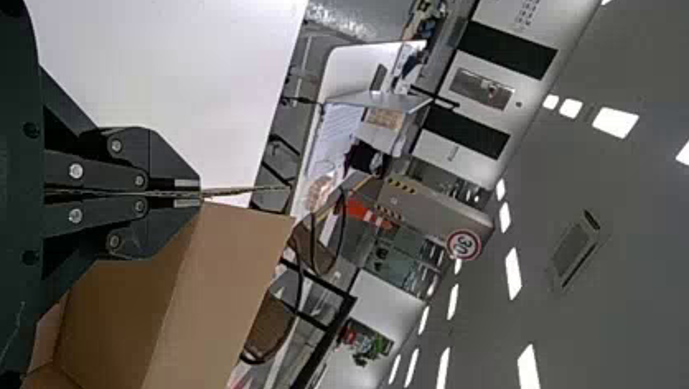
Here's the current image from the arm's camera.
Where along the depth axis is the spot at column 477, row 196, counting from the camera in m? Estimated at 8.660 m.
Which is the far one, the spot at column 233, row 262 or the spot at column 140, row 309? The spot at column 233, row 262, by depth.
How much farther into the scene does the spot at column 208, row 338 lie than the spot at column 157, row 297 in m? Roughly 0.064 m farther from the camera.
Could you estimate how far the spot at column 71, row 318 is from the camera in m? I'd say 0.290 m.
i need the depth for the spot at column 195, row 351
Give it in m. Looks like 0.315 m.
Please compute the straight-line distance between the spot at column 71, row 318 and the spot at column 208, row 338. Give it in m. Just about 0.110 m.
Based on this photo, what's the distance between the spot at column 140, row 309 and the spot at column 157, row 297 in m? My estimate is 0.018 m.
So how far is the spot at column 195, row 351 from the spot at column 233, row 262 in m? Around 0.090 m, point to point.
